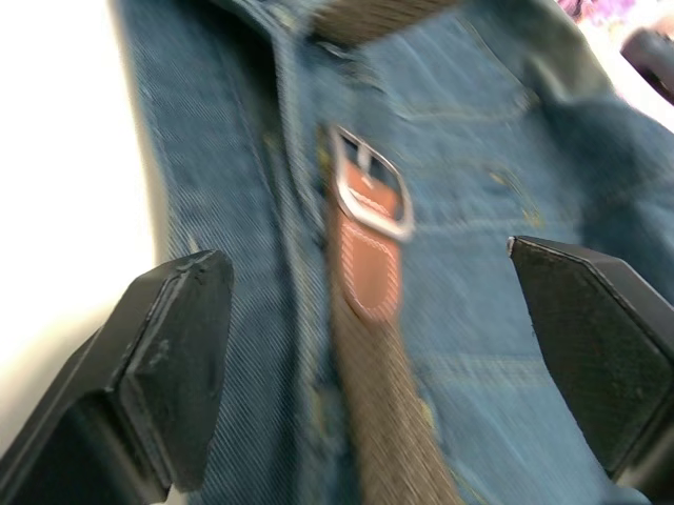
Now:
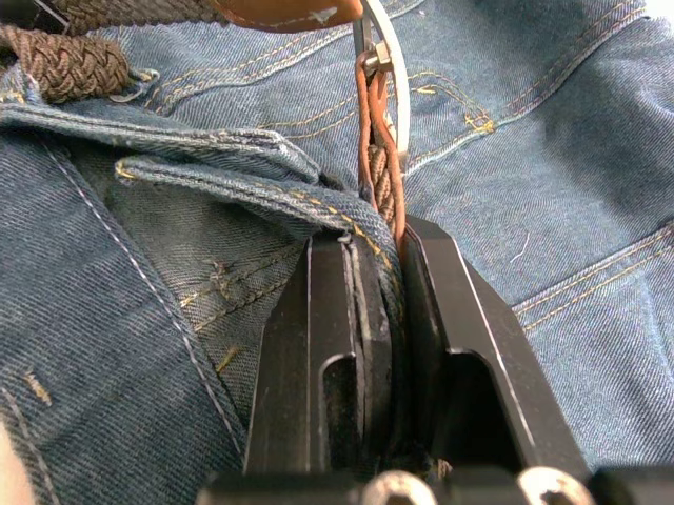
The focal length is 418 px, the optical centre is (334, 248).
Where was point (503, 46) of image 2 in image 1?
[565, 169]
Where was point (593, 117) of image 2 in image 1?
[623, 243]
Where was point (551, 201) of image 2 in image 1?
hidden
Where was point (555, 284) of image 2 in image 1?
hidden
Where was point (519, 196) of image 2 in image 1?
hidden
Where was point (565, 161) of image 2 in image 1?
hidden
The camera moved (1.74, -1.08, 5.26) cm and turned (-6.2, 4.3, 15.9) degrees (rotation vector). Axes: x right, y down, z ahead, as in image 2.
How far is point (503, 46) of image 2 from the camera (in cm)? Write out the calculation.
Same point in image 1: (565, 169)
Lens distortion: small
Corrected for the turn = (565, 169) rotated by (6.2, -4.3, -15.9) degrees = (497, 69)
Shift in y = 69 − 46 = 23 px
Pixels from centre = 69 − 248 = -179 px
Depth = (focal length × move down − pixels from centre × move ahead) ÷ shift = (418 × (-1.08) − (-179) × 5.26) ÷ 23 = (-451.44 − (-941.54)) ÷ 23 = 490.1 ÷ 23 = 21.3 cm
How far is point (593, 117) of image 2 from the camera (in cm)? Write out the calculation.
Same point in image 1: (623, 243)
Lens distortion: small
Corrected for the turn = (623, 243) rotated by (6.2, -4.3, -15.9) degrees = (566, 127)
Shift in x = 566 − 593 = -27 px
Pixels from centre = 566 − 334 = 232 px
Depth = (focal length × move right − pixels from centre × move ahead) ÷ shift = (418 × 1.74 − 232 × 5.26) ÷ (-27) = (727.32 − 1220.32) ÷ (-27) = -493 ÷ (-27) = 18.3 cm
